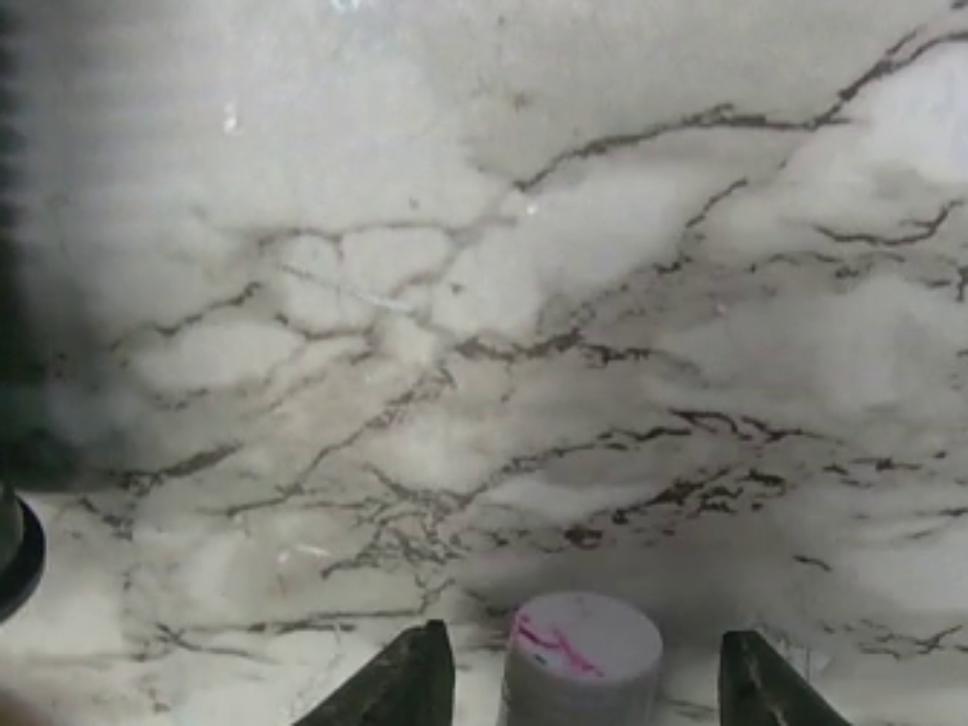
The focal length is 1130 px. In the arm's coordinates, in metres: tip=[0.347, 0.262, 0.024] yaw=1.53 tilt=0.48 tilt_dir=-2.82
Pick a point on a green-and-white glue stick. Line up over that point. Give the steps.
Green-and-white glue stick: pixel (580, 649)
Going straight down, the gripper lands at: (581, 660)
Gap right in the picture ≈ 0.001 m
Gap up in the picture ≈ 0.004 m
Picture right, in the arm's axes = (cos(yaw), sin(yaw)) = (cos(1.53), sin(1.53)) = (0.041, 0.999)
Picture up, in the arm's axes = (-sin(yaw), cos(yaw)) = (-0.999, 0.041)
Move = gap right × picture right + gap up × picture up = 0.001 × (0.041, 0.999) + 0.004 × (-0.999, 0.041) = (-0.004, 0.001) m
Goal = tip + move = (0.347, 0.262) + (-0.004, 0.001) = (0.343, 0.263) m
Distance to move = √((-0.004)² + 0.001²) = 0.004 m
Lined up before the move (within 0.02 m)? 0.004 < 0.02, so yes
